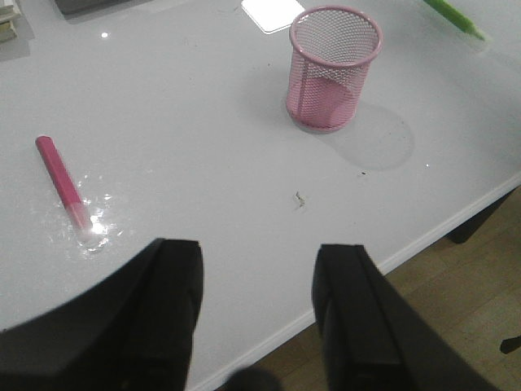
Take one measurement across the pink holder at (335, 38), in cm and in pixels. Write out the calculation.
Real size ≈ 7.3 cm
Edges: (291, 67), (367, 71)
Size in pixels = √((367 - 291)² + (71 - 67)²) = 76 px
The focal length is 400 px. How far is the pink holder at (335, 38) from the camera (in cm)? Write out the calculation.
Depth = focal length × real size / size in pixels = 400 × 7.3 / 76 = 38.4 cm
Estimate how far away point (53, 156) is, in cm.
40.6
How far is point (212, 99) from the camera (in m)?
0.47
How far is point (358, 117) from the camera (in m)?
0.46
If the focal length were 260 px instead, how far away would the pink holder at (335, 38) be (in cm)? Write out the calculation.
Depth = focal length × real size / size in pixels = 260 × 7.3 / 76 = 25.0 cm
